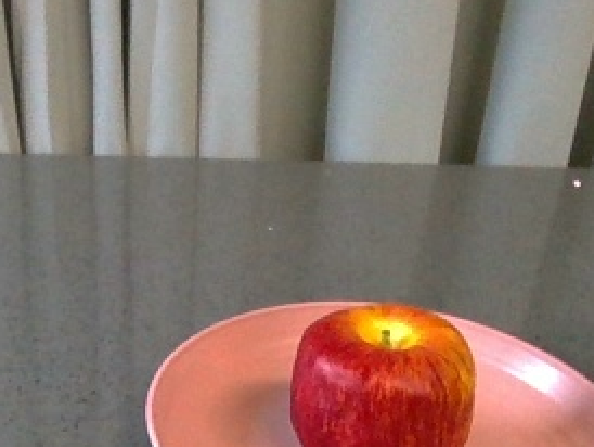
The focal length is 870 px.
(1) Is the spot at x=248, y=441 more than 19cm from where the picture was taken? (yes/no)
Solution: Yes
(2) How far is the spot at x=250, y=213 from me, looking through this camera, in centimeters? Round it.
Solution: 63cm
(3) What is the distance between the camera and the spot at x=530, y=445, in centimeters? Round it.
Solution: 38cm
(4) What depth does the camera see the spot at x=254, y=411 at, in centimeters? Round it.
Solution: 38cm
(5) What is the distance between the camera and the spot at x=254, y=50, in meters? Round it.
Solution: 0.71m
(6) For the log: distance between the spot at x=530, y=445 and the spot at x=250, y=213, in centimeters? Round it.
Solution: 31cm
